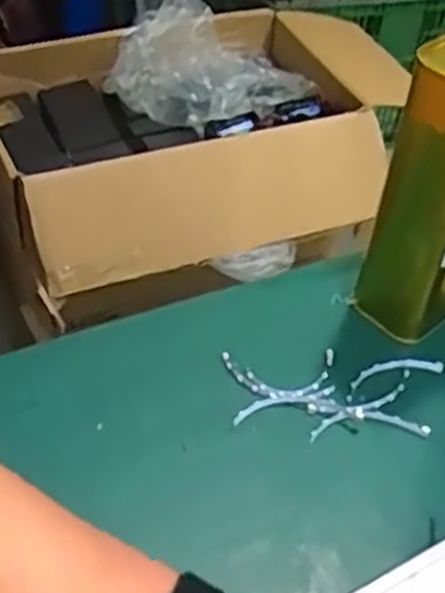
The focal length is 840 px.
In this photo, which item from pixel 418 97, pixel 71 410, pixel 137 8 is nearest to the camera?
pixel 418 97

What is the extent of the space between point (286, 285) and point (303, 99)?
0.934 metres

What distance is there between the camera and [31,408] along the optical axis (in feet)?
1.726

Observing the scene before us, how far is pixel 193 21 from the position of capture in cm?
151.4

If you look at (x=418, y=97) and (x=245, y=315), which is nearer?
(x=418, y=97)

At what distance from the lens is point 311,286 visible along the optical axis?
0.595 meters

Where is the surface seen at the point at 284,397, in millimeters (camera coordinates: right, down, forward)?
(39, 64, 533)

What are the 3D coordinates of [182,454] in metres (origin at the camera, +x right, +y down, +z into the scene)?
(-0.024, 0.096, 0.517)

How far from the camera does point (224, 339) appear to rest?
0.553 meters

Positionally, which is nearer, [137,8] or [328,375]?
[328,375]

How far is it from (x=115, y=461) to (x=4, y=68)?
116.0 centimetres

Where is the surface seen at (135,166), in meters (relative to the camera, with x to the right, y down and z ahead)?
(-0.134, -0.203, 1.293)

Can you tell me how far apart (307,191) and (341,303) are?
82.8 centimetres

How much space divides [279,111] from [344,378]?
983 mm

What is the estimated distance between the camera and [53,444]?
1.695 ft

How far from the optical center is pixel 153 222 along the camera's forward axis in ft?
4.496

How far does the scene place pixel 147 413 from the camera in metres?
0.524

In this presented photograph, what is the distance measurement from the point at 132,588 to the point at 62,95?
1.368 meters

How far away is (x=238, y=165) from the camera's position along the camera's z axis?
1356 mm

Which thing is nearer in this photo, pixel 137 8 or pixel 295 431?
pixel 295 431

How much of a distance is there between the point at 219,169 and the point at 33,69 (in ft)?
1.455

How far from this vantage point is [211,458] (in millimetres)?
518

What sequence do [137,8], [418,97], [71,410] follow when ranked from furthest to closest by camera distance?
[137,8], [71,410], [418,97]
